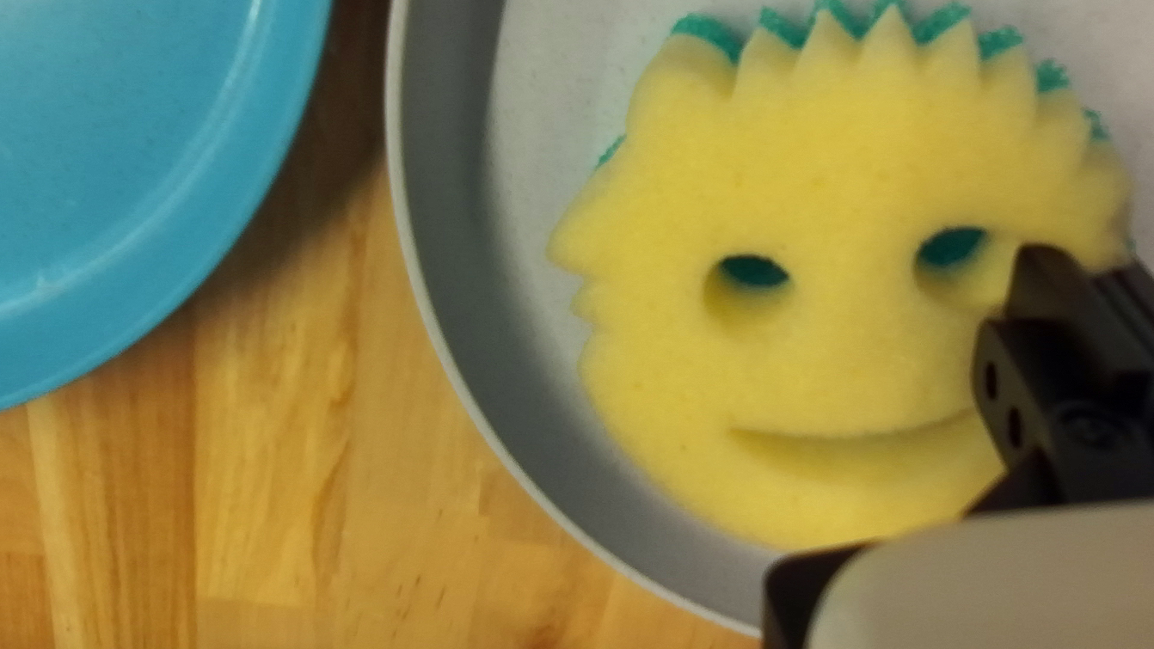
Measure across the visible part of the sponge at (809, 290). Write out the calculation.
Real size ≈ 9.9 cm
Opposite edges: (683, 506), (969, 21)
Size in pixels = √((969 − 683)² + (506 − 21)²) = 563 px
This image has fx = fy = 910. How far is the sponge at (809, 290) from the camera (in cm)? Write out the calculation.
Depth = focal length × real size / size in pixels = 910 × 9.9 / 563 = 16.0 cm
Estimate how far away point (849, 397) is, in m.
0.163
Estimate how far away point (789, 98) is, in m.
0.140
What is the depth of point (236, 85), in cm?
17.0
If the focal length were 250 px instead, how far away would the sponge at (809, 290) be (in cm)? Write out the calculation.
Depth = focal length × real size / size in pixels = 250 × 9.9 / 563 = 4.4 cm
